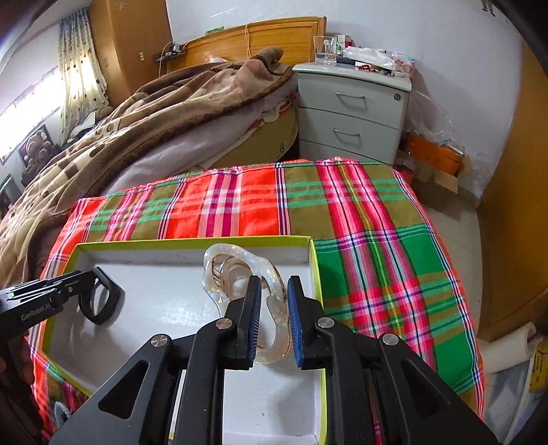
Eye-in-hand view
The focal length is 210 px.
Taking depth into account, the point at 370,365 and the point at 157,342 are 8 centimeters apart.
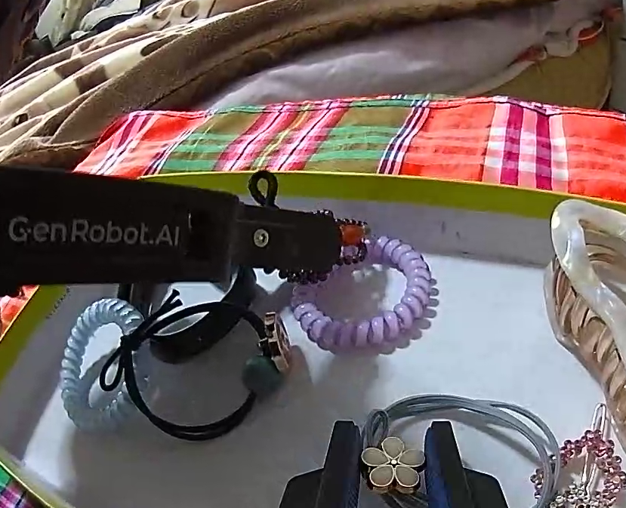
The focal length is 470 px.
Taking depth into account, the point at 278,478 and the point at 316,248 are 7 centimeters apart.
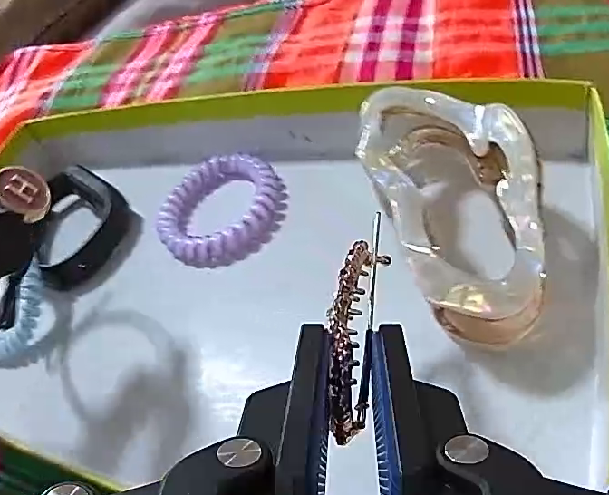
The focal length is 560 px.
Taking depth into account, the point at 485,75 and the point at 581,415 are 15 centimeters apart.
